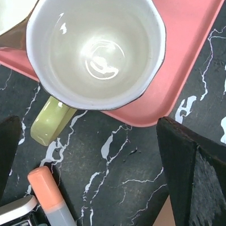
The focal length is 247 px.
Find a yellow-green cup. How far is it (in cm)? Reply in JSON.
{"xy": [96, 41], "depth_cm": 15.9}
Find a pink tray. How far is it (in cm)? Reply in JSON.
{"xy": [210, 4], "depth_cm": 24.5}
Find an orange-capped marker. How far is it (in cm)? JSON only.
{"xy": [48, 192], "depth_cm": 24.9}
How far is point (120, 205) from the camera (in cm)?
26.1
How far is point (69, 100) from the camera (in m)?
0.146
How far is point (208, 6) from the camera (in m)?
0.246
